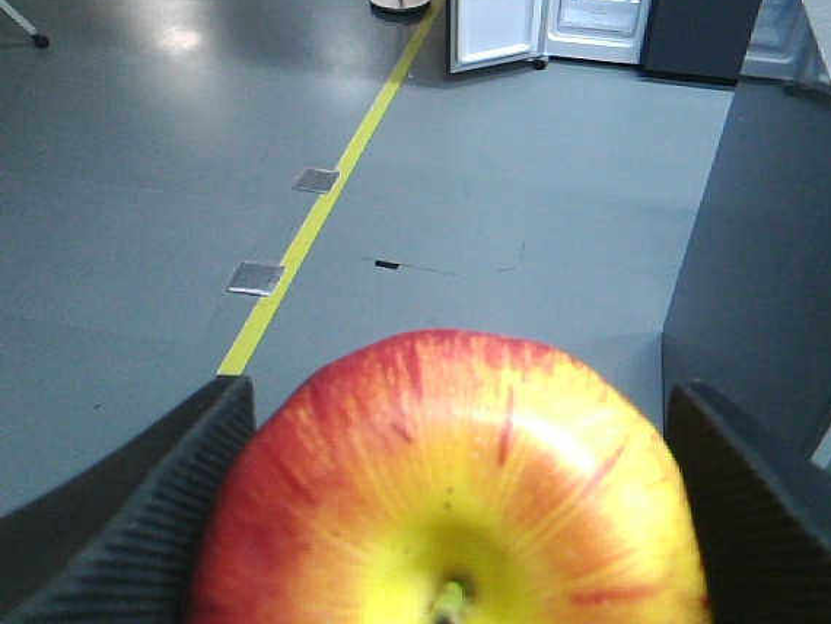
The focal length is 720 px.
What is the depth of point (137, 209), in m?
2.084
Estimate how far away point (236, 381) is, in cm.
11.1
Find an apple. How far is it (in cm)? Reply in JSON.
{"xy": [454, 484], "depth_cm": 8.9}
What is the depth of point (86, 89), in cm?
258.4
